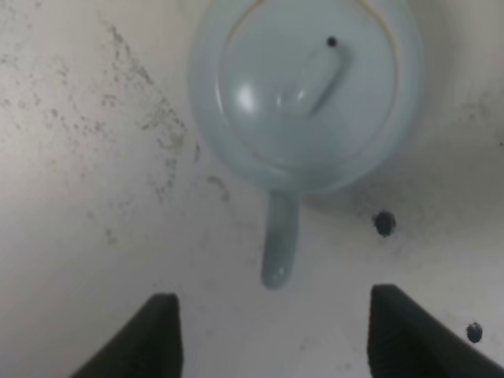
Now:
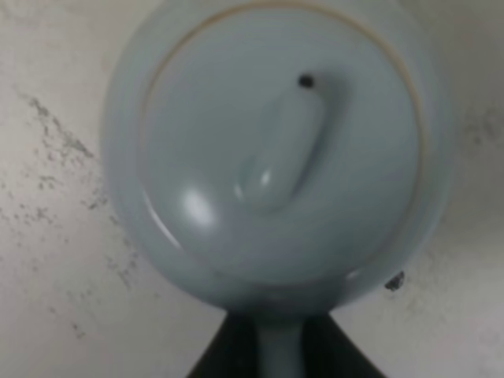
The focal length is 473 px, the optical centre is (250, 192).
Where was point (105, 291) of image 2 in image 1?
[141, 204]
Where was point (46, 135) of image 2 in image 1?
[117, 58]
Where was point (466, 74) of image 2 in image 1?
[471, 61]
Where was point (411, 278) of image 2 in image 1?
[401, 228]
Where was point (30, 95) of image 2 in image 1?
[110, 22]
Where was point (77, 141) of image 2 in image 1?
[142, 68]
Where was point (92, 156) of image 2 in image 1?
[153, 83]
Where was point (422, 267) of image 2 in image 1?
[411, 219]
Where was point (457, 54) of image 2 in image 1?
[466, 43]
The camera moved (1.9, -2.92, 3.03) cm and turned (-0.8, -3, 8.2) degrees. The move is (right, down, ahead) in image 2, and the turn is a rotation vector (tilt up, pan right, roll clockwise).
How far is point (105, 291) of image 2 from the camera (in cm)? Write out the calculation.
Same point in image 1: (141, 204)
Lens distortion: small
Corrected for the turn = (141, 204) rotated by (0.8, 3, -8.2) degrees = (169, 211)
Parallax in y = 211 - 291 = -80 px
Pixels from centre = 211 - 192 = 19 px
Depth = (focal length * move down - pixels from centre * move ahead) / parallax = (473 * (-2.92) - 19 * 3.03) / (-80) = (-1381.16 - 57.57) / (-80) = -1438.73 / (-80) = 18.0 cm
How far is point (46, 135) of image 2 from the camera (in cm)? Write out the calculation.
Same point in image 1: (117, 58)
Lens distortion: small
Corrected for the turn = (117, 58) rotated by (0.8, 3, -8.2) degrees = (125, 71)
Parallax in x = 125 - 46 = 79 px
Pixels from centre = 125 - 250 = -125 px
Depth = (focal length * move right - pixels from centre * move ahead) / parallax = (473 * 1.9 - (-125) * 3.03) / 79 = (898.7 - (-378.75)) / 79 = 1277.45 / 79 = 16.2 cm
